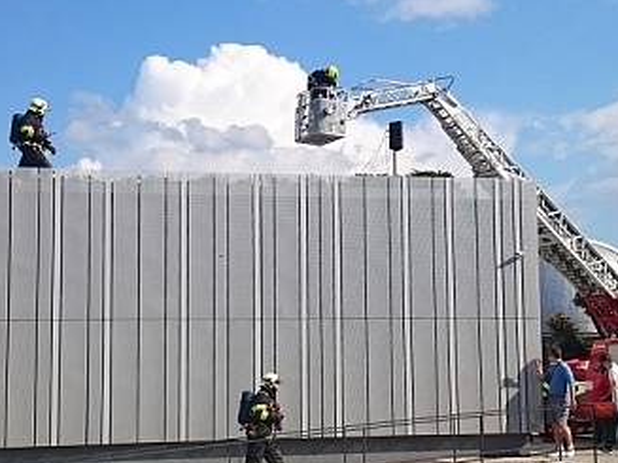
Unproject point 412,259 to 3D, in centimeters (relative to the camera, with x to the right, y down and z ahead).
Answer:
(179, 49, 1895)

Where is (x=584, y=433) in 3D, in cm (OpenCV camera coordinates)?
(571, 418, 2266)

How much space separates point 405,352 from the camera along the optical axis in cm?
1874

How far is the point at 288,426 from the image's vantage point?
18.3 meters

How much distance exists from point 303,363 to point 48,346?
4118 mm

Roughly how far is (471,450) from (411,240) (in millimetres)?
3700

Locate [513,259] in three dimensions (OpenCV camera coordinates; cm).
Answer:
(356, 50, 1920)

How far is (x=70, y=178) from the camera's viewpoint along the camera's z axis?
18.3m

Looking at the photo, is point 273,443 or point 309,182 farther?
point 309,182

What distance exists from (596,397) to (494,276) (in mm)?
3262

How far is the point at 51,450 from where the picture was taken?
58.1 feet

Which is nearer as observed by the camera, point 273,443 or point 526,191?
point 273,443

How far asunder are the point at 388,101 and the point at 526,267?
11.8 metres

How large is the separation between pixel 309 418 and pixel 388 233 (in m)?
3.41

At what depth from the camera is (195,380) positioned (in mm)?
18155

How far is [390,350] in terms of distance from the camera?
18716 millimetres

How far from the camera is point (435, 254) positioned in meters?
19.0

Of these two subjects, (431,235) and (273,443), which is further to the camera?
(431,235)

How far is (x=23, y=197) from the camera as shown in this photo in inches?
713

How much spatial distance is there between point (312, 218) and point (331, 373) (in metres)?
2.63

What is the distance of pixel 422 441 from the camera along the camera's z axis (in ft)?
60.9
